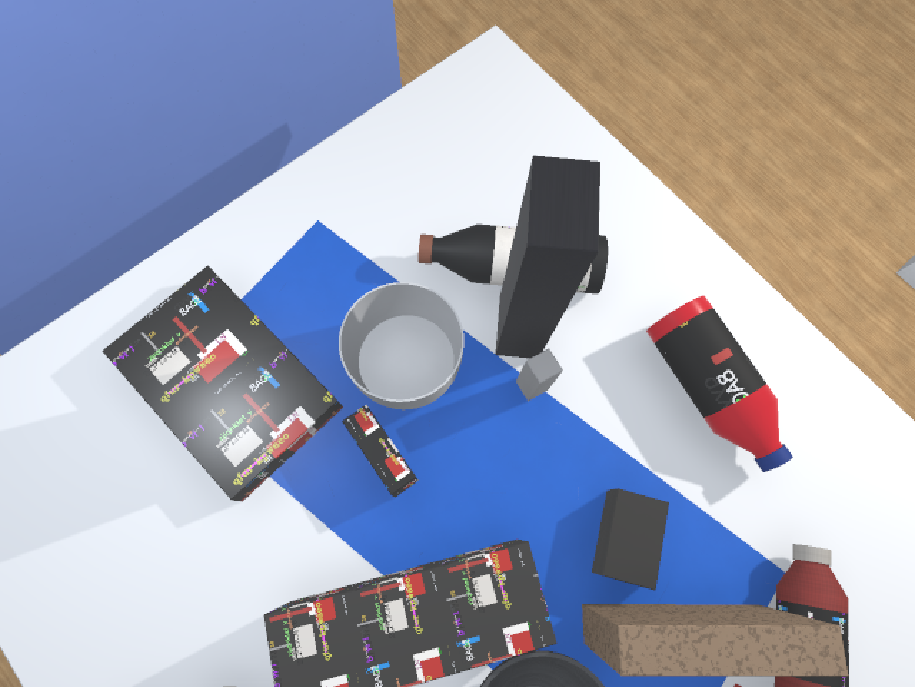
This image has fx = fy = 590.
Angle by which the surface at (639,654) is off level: 0°
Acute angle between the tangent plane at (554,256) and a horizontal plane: 90°
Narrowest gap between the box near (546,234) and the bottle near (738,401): 4 in
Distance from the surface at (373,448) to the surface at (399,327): 5 in
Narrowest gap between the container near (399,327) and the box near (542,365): 2 in
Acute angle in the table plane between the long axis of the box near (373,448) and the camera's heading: 39°
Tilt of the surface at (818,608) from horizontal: 20°
